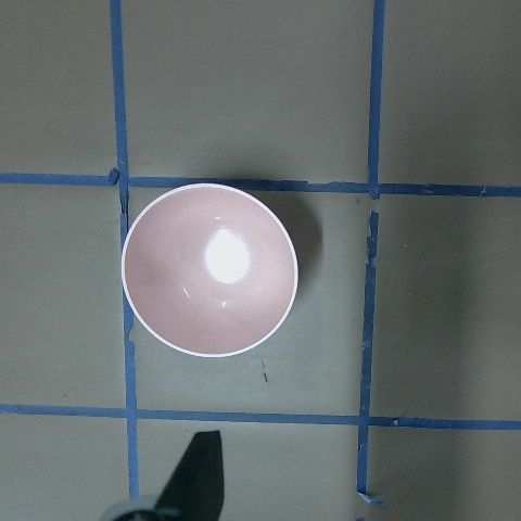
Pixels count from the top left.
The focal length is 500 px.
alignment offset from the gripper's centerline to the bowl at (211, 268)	Left 5.1 in, then up 0.7 in.
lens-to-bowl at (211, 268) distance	19.1 in.
